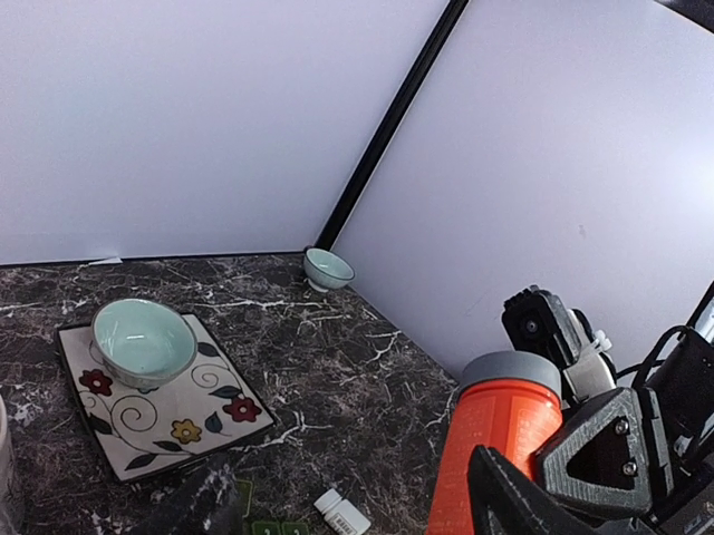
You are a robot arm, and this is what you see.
- Distance of the point at (472, 120) from camera < 13 inches?
= no
- Is it the point at (68, 17) or the point at (518, 379) that's closer to the camera?
= point at (518, 379)
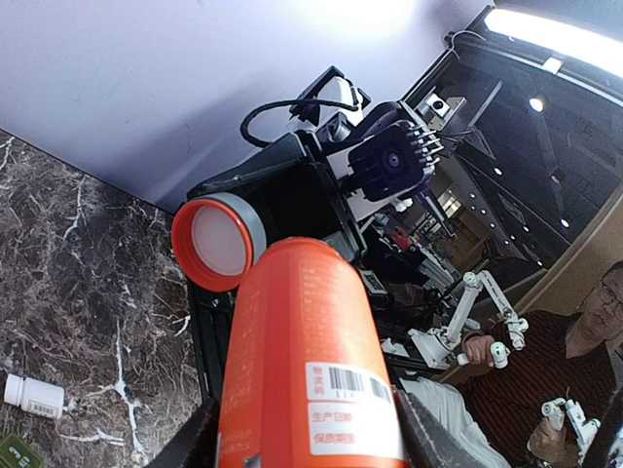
- Distance of the point at (227, 197) from camera < 15 inches?
= yes
- Is it the point at (156, 419) or the point at (340, 41) that's closer to the camera?
= point at (156, 419)
